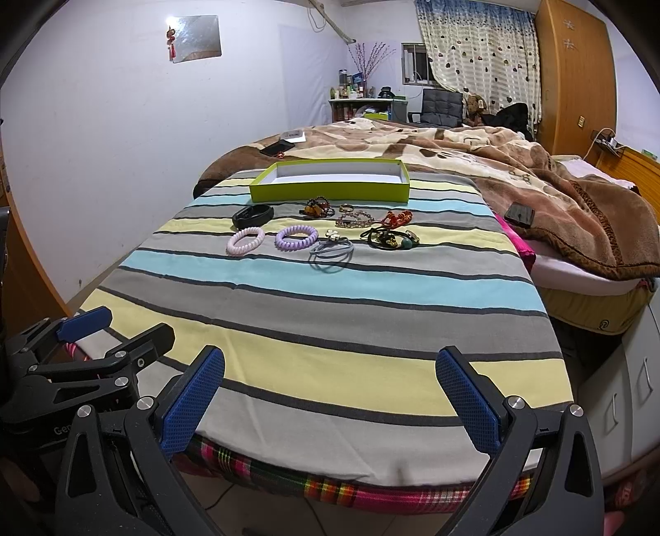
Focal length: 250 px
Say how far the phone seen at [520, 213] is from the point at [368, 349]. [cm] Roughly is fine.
61 cm

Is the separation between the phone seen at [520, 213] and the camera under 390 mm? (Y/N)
N

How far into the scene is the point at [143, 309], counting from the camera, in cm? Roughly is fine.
23 cm

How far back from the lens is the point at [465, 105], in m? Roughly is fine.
1.78 m

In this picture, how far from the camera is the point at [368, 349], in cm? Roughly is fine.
19 cm

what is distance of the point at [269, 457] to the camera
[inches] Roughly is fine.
5 in

